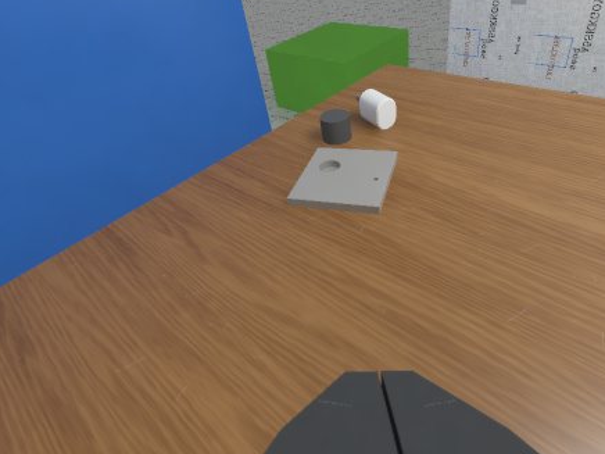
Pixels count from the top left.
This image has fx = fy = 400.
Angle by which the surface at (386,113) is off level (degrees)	90°
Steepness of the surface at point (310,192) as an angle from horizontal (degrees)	1°
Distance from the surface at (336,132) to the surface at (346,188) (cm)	10 cm
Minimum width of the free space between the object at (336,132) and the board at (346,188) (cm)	2 cm
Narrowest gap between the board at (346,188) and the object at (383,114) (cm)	5 cm
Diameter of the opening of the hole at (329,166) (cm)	2 cm
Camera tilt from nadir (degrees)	50°
